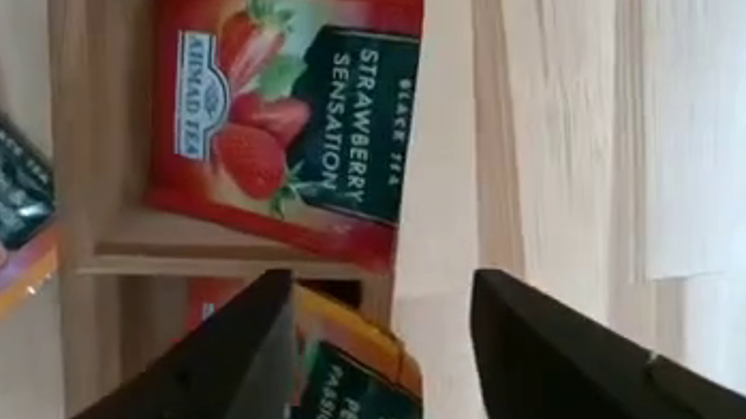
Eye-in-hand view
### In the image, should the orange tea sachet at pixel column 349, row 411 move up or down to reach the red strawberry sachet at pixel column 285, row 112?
Up

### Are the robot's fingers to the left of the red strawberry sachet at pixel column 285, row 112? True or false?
False

